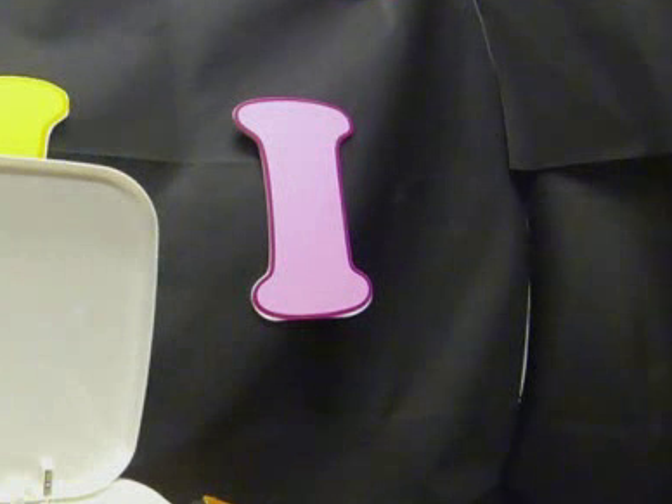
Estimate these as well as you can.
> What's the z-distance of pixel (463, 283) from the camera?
About 30.2 inches.
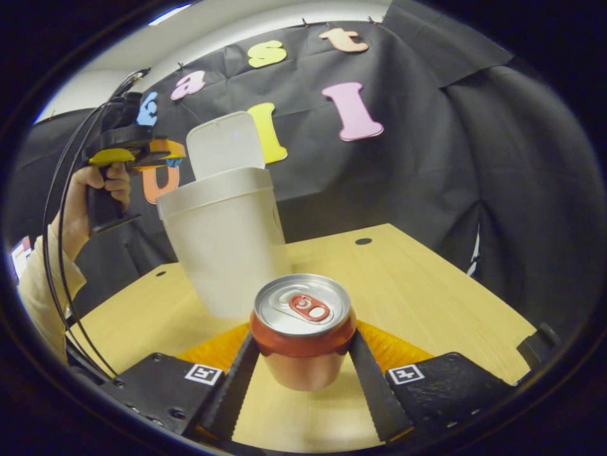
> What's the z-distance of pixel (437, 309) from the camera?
About 9.3 inches.
